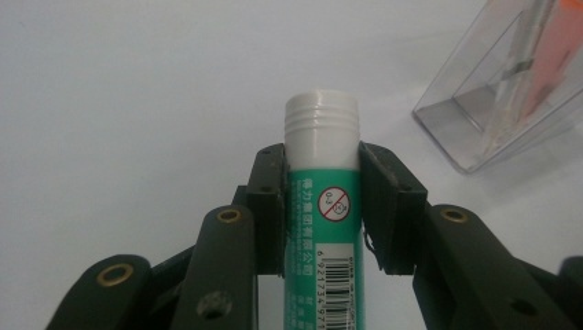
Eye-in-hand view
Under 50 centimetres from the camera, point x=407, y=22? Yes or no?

yes

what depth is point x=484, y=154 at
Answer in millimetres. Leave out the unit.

186

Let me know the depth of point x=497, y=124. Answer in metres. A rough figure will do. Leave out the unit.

0.17

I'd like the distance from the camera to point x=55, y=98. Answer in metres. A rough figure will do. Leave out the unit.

0.18

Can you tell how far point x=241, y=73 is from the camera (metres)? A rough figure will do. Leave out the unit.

0.21

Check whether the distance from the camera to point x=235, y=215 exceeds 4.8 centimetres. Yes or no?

yes

